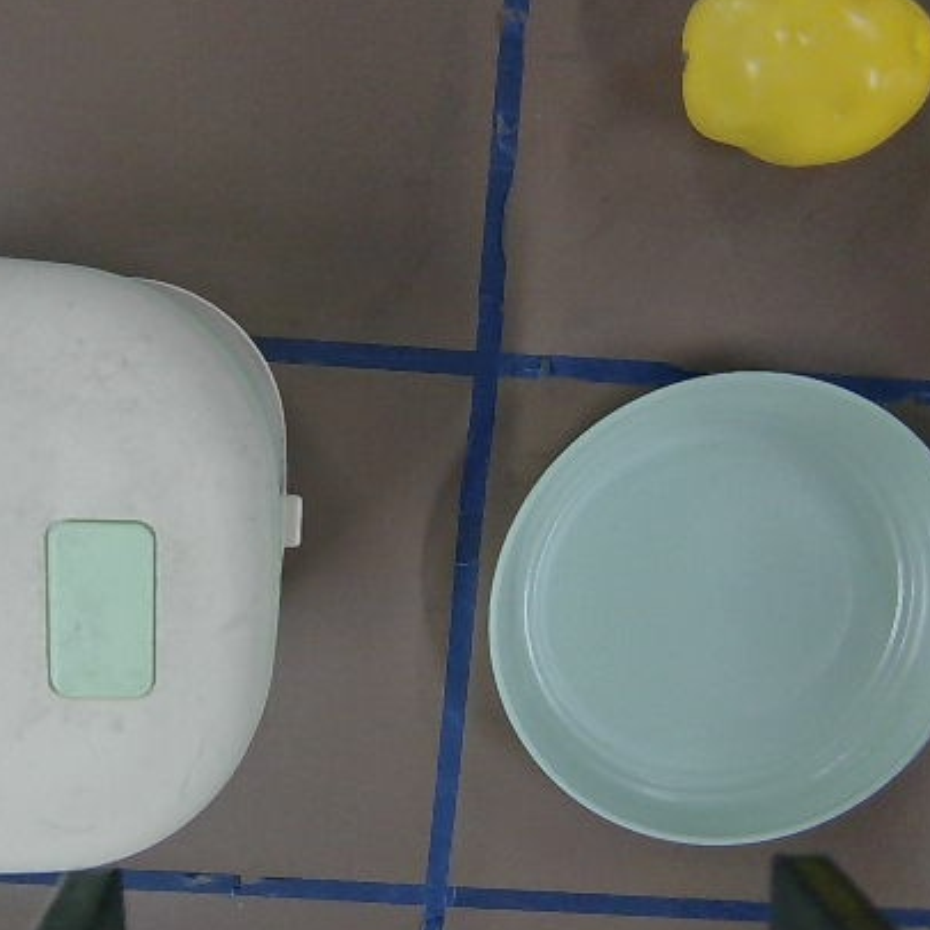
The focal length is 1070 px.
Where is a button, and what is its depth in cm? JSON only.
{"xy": [99, 562], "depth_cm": 25.6}
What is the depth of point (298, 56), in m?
0.41
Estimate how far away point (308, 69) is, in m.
0.41
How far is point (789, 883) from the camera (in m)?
0.14
